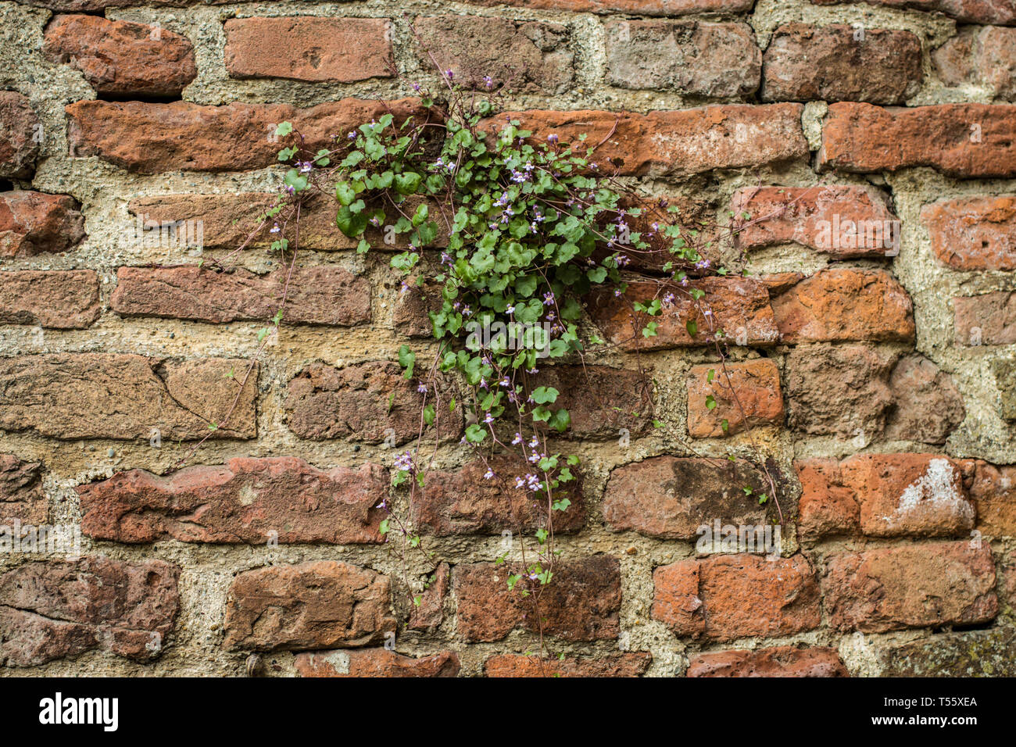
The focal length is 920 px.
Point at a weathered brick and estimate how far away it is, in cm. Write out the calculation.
Pixel: (212, 132)
Edge pixels: (69, 138), (423, 114)
Size in pixels = √((423 − 69)² + (138 − 114)²) = 355 px
True size ≈ 25.6 cm
Depth = focal length × true size ÷ size in pixels = 920 × 25.6 ÷ 355 = 66.3 cm
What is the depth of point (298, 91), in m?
0.67
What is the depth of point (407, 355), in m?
0.65
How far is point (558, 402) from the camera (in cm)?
66.2
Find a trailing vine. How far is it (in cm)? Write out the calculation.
Pixel: (494, 283)
Edge pixels: (416, 87), (538, 616)
Size in pixels = √((538 − 416)² + (616 − 87)²) = 543 px
True size ≈ 38.7 cm
Depth = focal length × true size ÷ size in pixels = 920 × 38.7 ÷ 543 = 65.6 cm
